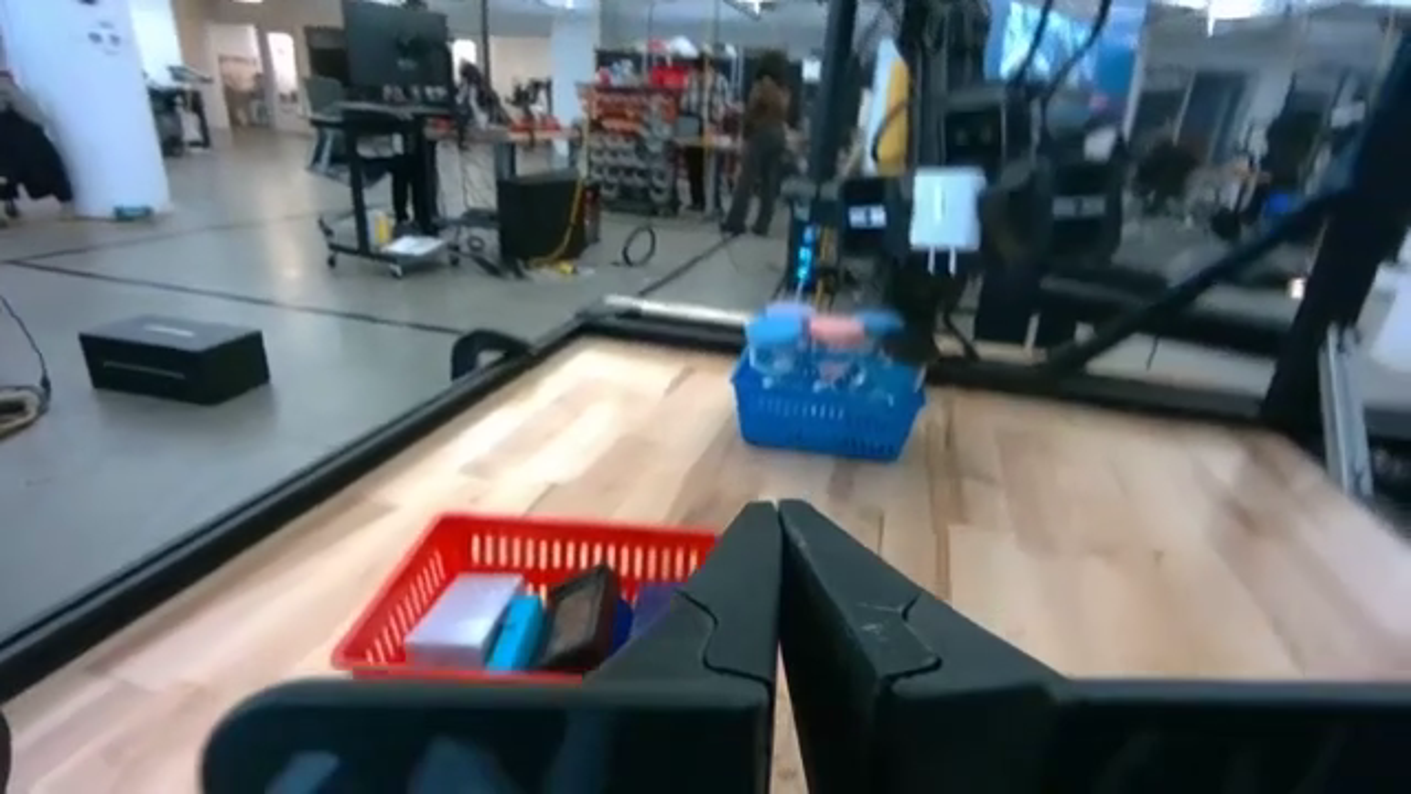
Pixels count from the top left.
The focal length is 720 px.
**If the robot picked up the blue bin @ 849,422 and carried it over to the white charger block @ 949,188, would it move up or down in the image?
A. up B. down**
A

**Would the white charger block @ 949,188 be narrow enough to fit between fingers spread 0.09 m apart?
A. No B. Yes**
B

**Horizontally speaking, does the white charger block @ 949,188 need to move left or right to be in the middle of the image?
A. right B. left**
B

